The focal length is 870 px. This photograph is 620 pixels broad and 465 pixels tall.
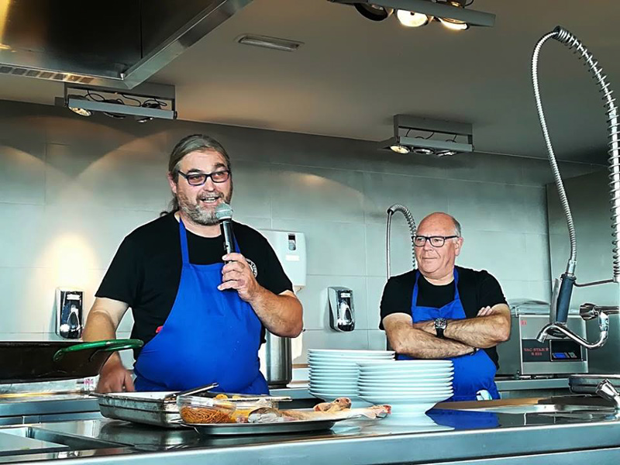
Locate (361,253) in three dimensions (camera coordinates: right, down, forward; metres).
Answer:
(0.34, 0.14, 5.74)

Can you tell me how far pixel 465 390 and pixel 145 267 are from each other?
135 cm

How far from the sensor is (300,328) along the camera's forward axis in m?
2.67

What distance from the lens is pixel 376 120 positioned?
538 cm

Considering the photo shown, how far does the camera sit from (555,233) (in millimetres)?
6531

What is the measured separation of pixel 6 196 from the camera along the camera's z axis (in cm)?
472

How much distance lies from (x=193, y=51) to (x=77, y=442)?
2.84 metres

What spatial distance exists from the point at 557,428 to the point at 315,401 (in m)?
3.00

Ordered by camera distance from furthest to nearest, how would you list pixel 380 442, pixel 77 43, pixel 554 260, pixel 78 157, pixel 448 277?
pixel 554 260 → pixel 78 157 → pixel 448 277 → pixel 77 43 → pixel 380 442

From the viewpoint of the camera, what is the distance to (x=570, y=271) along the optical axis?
201cm

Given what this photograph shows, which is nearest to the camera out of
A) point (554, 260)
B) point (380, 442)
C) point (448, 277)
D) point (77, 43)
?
point (380, 442)

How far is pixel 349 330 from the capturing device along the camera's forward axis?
5.50 m

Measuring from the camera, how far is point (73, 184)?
4898 mm

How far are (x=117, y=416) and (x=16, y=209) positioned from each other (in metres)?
3.36

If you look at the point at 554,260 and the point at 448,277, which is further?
the point at 554,260

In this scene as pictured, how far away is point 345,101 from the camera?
494 centimetres

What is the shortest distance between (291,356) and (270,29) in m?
1.96

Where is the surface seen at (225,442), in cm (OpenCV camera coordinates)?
(-13, 32, 131)

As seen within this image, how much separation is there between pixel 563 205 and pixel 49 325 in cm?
340

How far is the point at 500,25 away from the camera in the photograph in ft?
12.4

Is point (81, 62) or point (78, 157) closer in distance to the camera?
point (81, 62)

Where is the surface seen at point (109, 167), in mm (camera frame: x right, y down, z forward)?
(-1155, -373, 5027)

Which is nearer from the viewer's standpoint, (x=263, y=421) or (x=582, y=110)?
(x=263, y=421)
